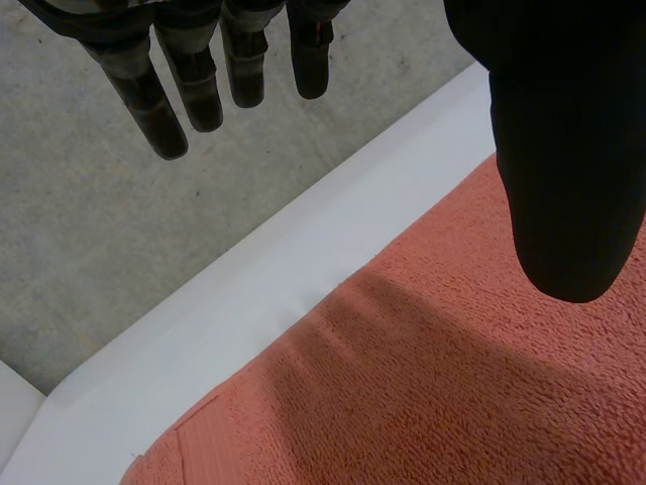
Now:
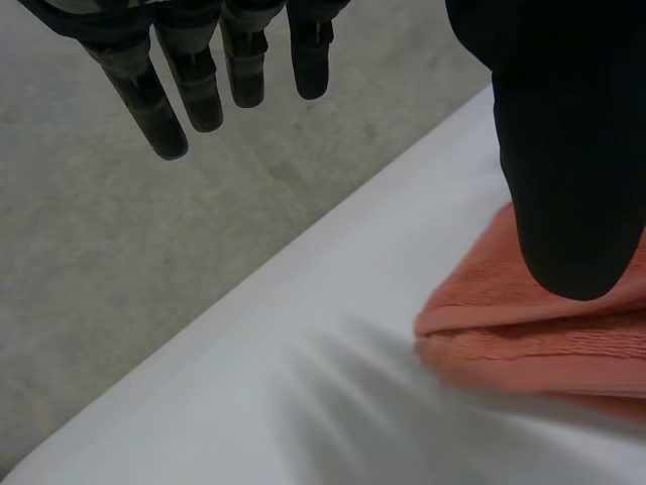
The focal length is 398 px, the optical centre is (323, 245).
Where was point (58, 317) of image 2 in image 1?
[94, 244]
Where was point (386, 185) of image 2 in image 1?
[421, 119]
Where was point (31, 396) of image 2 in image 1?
[72, 318]
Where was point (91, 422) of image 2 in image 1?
[130, 343]
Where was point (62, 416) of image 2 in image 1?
[101, 339]
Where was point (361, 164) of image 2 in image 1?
[395, 100]
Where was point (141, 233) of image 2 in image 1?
[173, 164]
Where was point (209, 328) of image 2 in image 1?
[241, 258]
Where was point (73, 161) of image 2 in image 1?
[104, 86]
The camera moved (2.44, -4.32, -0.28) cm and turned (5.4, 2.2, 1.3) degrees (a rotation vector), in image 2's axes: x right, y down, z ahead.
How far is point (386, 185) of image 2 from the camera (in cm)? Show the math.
In image 1: (421, 119)
Lens distortion: small
With the camera's turn undone = (421, 119) rotated by (-5.4, -2.2, -1.3) degrees = (400, 158)
Disparity in y = 158 - 185 = -27 px
Pixels from centre = 158 - 245 = -87 px
Depth = (focal length · move down - pixels from centre · move ahead) / disparity = (398 · (-4.32) - (-87) · (-0.28)) / (-27) = (-1719.36 - 24.36) / (-27) = -1743.72 / (-27) = 64.6 cm
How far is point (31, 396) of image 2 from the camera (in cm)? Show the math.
In image 1: (72, 318)
Lens distortion: small
With the camera's turn undone = (72, 318) rotated by (-5.4, -2.2, -1.3) degrees = (46, 366)
Disparity in y = 366 - 396 = -30 px
Pixels from centre = 366 - 245 = 121 px
Depth = (focal length · move down - pixels from centre · move ahead) / disparity = (398 · (-4.32) - 121 · (-0.28)) / (-30) = (-1719.36 - (-33.88)) / (-30) = -1685.48 / (-30) = 56.2 cm
